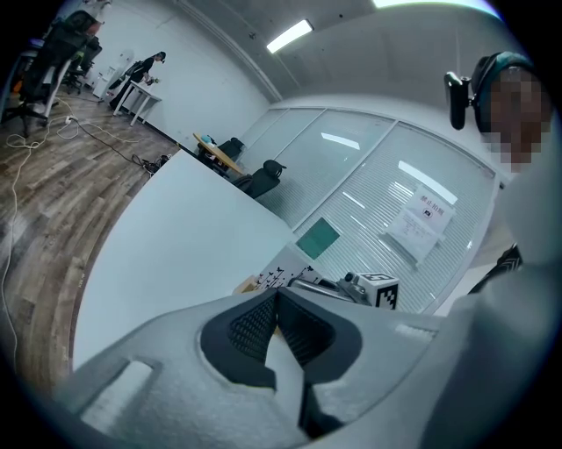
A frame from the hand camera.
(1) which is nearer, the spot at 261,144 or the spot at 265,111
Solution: spot at 261,144
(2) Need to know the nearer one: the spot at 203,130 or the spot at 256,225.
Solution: spot at 256,225
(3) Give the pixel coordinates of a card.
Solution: 279,278
